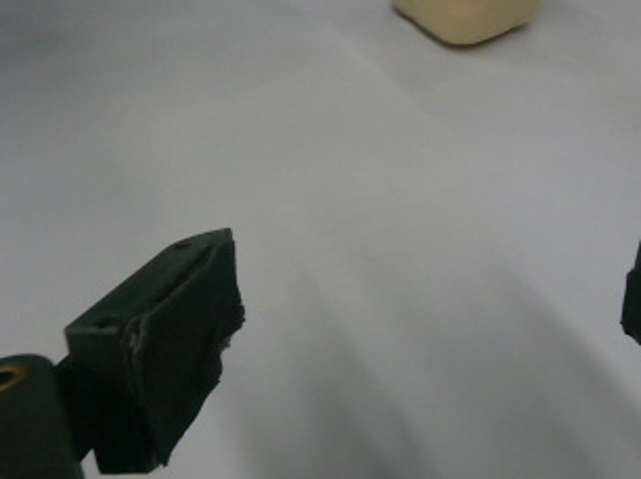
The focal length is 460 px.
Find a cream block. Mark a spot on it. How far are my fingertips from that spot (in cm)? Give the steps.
Where the fingertips would meet: pixel (420, 254), depth ≈ 11.2 cm
Cream block: pixel (468, 9), depth ≈ 26.8 cm
Ahead = object depth − fingertip depth = 26.8 − 11.2 = 15.6 cm
Right of the fingertips ≈ 4.0 cm
Down from the fingertips ≈ -13.5 cm
Distance = √(ahead² + right² + down²) = √(15.6² + 4.0² + (-13.5)²) = 21.0 cm
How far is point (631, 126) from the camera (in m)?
0.26
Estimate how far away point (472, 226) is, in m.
0.21
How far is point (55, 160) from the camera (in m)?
0.22
